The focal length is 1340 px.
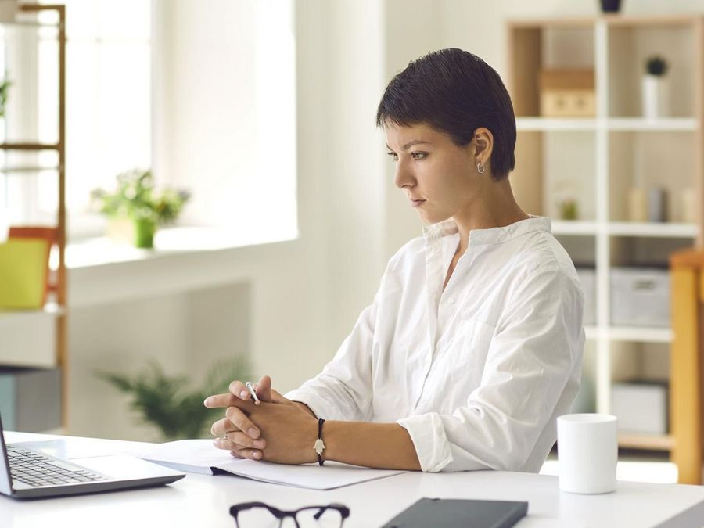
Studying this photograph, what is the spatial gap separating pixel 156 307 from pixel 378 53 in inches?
56.2

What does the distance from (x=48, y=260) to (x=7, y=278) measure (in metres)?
0.12

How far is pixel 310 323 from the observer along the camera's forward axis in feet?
17.9

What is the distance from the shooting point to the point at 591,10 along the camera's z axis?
5493mm

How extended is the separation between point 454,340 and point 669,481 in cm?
292

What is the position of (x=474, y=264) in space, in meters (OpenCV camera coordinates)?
(0.20, 0.00, 2.22)

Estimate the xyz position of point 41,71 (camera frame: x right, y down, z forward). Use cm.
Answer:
(-105, -65, 450)

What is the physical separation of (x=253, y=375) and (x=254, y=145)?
891mm

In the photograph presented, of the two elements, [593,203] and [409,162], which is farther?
[593,203]

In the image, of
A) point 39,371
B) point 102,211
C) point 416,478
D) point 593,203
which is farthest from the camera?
point 593,203

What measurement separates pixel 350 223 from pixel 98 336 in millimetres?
1377

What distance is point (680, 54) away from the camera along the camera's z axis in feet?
17.7

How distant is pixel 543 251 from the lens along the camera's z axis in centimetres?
213

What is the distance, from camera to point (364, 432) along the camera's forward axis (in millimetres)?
1945

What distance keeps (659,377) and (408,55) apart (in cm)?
169

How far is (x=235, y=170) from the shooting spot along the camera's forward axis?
5.17 m

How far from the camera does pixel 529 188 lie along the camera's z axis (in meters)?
5.41

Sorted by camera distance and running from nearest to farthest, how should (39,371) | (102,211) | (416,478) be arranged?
(416,478)
(39,371)
(102,211)

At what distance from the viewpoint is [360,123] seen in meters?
5.47

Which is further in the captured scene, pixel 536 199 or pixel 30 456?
pixel 536 199

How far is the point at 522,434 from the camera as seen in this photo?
1.97 metres

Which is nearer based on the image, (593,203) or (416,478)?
(416,478)

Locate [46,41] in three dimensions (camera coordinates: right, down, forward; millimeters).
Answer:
(-1026, -746, 4456)
